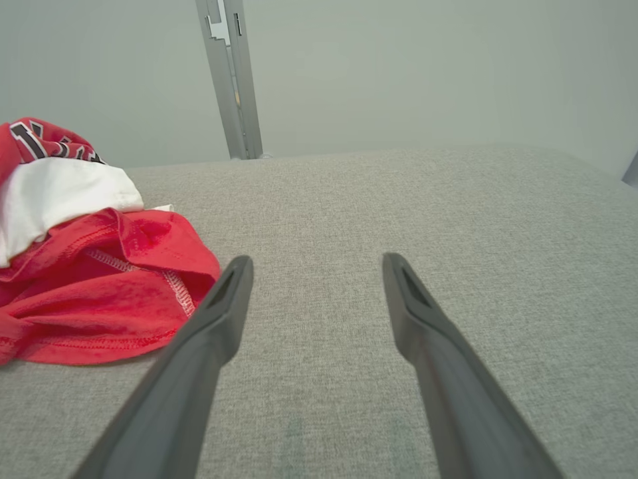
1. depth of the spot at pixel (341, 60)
24.4 in.
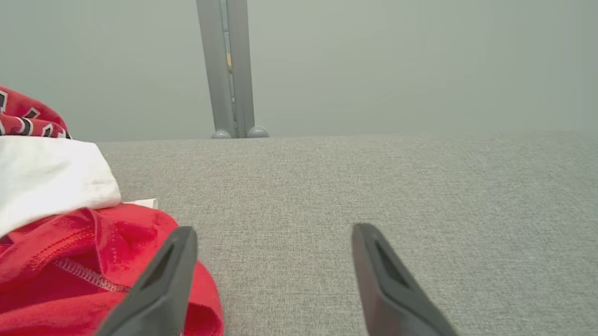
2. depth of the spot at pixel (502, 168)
13.5 in.
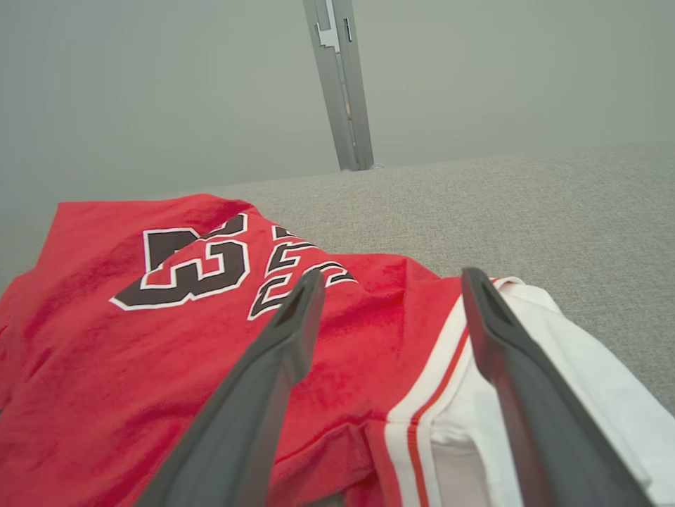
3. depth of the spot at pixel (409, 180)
14.3 in.
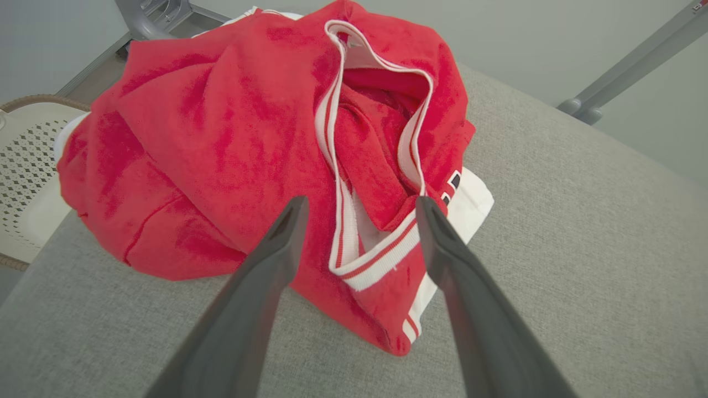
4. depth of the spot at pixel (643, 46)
18.4 in.
